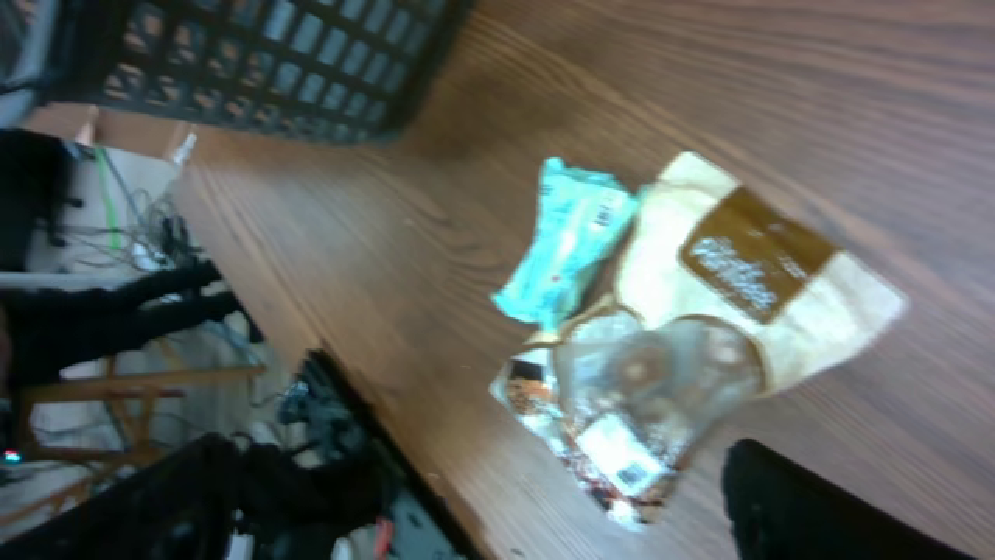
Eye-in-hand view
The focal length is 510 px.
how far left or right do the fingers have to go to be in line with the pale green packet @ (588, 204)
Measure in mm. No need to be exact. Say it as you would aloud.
Right by sixty-three millimetres
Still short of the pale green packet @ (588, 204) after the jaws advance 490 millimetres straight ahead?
No
